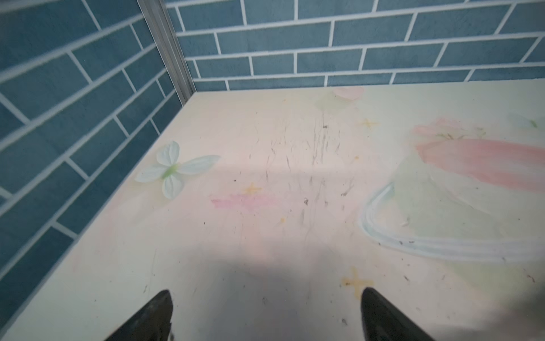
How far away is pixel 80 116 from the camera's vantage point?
25.6 cm

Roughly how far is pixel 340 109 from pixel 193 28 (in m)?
0.314

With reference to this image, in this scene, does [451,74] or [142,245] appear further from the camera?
[451,74]

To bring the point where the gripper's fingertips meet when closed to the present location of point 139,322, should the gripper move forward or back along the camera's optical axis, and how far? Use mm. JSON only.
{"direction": "back", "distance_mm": 25}

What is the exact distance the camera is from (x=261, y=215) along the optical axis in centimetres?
19.6

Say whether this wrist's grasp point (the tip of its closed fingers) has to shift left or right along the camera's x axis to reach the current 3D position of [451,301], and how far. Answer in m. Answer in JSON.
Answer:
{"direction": "right", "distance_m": 0.130}

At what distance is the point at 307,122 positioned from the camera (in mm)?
294

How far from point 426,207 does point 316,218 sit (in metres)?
0.104

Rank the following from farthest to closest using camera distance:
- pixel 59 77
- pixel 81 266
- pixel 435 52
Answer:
pixel 435 52
pixel 59 77
pixel 81 266

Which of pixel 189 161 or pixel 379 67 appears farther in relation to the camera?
pixel 379 67

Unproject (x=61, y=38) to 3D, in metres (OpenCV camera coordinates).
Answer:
(-0.254, -0.161, 0.235)

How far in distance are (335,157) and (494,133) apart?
7.66 inches

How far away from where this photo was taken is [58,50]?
23.1cm

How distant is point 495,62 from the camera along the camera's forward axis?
32.4cm

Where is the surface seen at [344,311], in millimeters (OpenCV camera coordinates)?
(55, 90, 138)

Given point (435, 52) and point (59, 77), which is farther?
point (435, 52)

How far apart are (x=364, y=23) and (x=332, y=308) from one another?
0.401m

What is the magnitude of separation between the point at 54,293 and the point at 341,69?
1.603 feet

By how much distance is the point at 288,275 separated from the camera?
15.7 centimetres

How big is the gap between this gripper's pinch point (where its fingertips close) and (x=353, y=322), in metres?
0.083

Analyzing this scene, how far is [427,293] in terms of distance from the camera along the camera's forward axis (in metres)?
0.139

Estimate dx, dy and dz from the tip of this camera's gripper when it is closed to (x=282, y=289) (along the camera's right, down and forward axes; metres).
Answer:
(0.011, 0.033, 0.056)

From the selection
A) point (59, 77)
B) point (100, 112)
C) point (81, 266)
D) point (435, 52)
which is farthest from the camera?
point (435, 52)

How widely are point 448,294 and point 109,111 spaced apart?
44.2 centimetres

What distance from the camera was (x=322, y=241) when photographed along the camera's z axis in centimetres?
17.2

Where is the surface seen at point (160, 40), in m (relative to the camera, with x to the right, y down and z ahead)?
(-0.208, -0.247, 0.366)

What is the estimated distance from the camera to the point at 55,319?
0.522 feet
